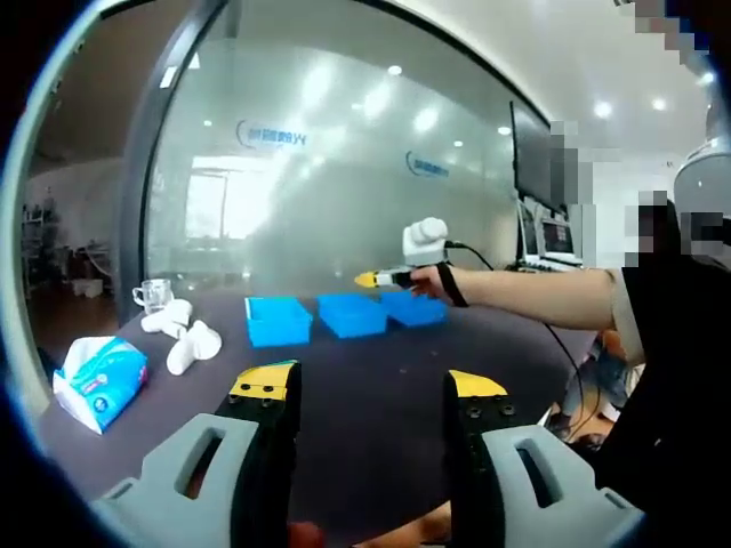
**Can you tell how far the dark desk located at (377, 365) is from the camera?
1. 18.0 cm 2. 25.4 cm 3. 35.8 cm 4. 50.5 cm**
3

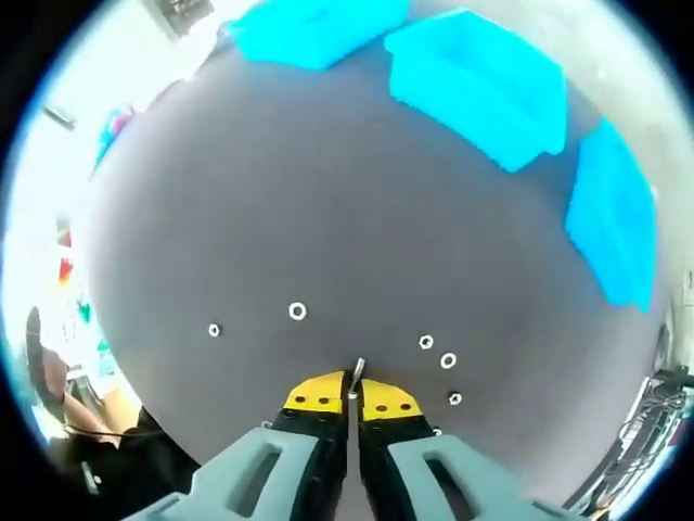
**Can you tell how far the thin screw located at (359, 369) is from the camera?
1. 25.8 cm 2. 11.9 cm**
2

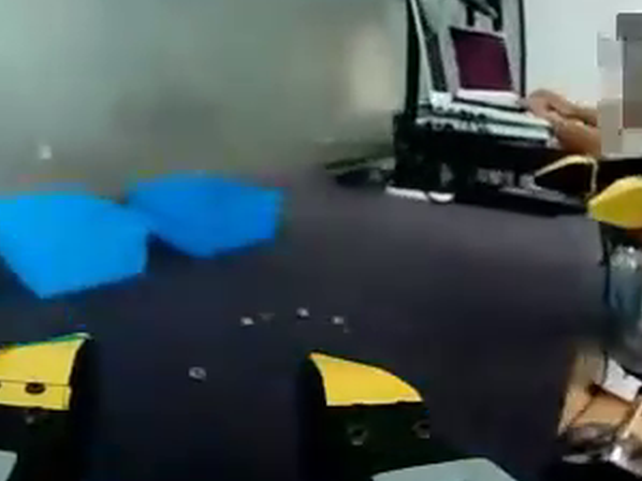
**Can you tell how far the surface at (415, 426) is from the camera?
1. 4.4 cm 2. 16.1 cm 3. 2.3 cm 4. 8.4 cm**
4

